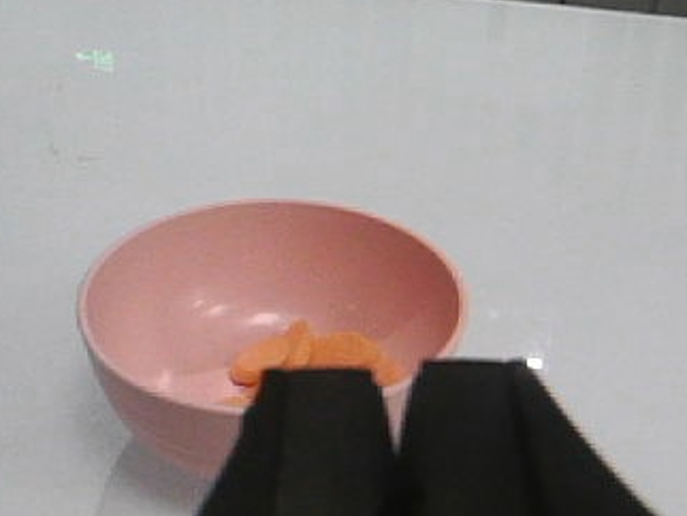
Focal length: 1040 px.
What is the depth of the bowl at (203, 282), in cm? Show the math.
Real size ≈ 13.9 cm
Edges: (95, 369), (457, 277)
Apparent size = √((457 - 95)² + (369 - 277)²) = 374 px
Depth = focal length · real size / apparent size = 1040 · 13.9 / 374 = 38.7 cm
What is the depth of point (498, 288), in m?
0.49
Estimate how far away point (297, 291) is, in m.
0.44
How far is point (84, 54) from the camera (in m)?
0.74
